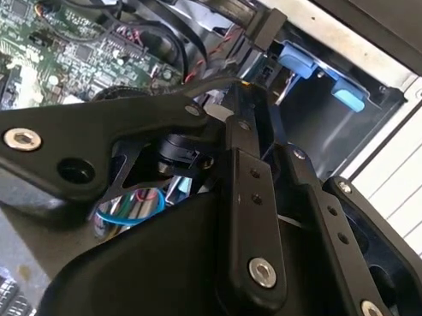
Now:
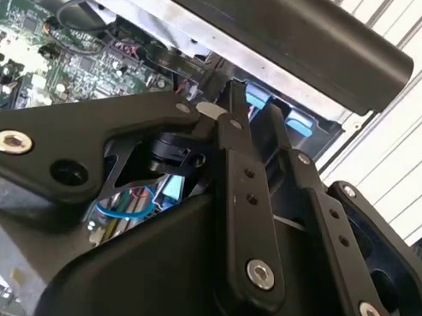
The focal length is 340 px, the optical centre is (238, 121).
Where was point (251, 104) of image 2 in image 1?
[291, 71]
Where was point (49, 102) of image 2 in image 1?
[40, 97]
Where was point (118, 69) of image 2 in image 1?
[119, 58]
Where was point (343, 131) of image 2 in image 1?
[405, 101]
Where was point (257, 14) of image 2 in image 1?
out of view
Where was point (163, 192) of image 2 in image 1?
[178, 188]
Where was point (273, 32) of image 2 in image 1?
out of view
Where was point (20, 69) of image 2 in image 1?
[7, 61]
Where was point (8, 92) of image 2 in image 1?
out of view
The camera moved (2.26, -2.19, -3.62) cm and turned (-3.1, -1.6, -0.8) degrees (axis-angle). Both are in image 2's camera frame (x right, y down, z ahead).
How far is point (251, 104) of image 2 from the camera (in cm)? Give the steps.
In image 1: (291, 71)
Lens distortion: small
With the camera's turn undone = (291, 71) rotated by (3.1, 1.6, 0.8) degrees = (302, 53)
Shift in x = 302 - 251 = 51 px
Pixels from centre = 302 - 238 = 64 px
Depth = (focal length * move right - pixels from centre * move ahead) / shift = (340 * 2.26 - 64 * (-3.62)) / 51 = (768.4 - (-231.68)) / 51 = 1000.08 / 51 = 19.6 cm
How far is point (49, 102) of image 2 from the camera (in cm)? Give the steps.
In image 1: (40, 97)
Lens distortion: small
With the camera's turn undone = (40, 97) rotated by (3.1, 1.6, 0.8) degrees = (52, 76)
Shift in y = 76 - 102 = -26 px
Pixels from centre = 76 - 121 = -45 px
Depth = (focal length * move down - pixels from centre * move ahead) / shift = (340 * (-2.19) - (-45) * (-3.62)) / (-26) = (-744.6 - 162.9) / (-26) = -907.5 / (-26) = 34.9 cm
